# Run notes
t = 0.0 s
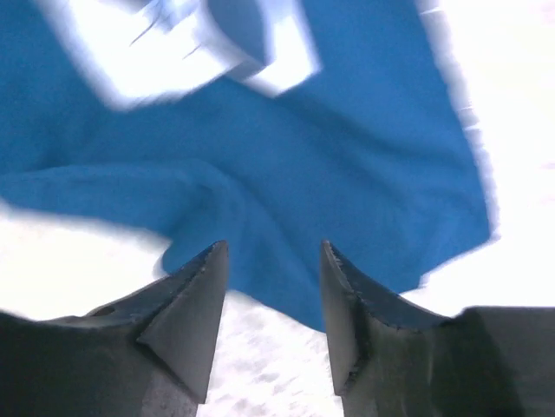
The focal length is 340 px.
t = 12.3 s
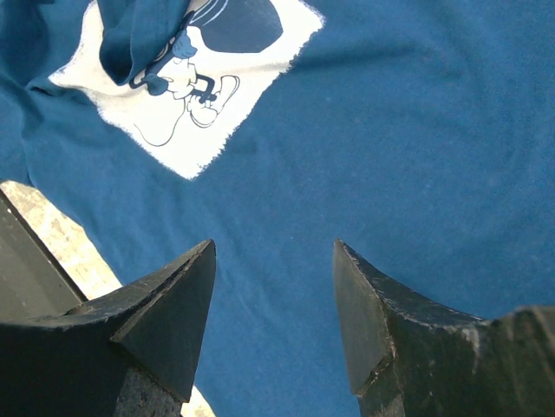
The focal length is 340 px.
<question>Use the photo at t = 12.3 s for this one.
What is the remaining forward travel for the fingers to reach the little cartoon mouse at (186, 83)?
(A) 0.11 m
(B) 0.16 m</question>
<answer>B</answer>
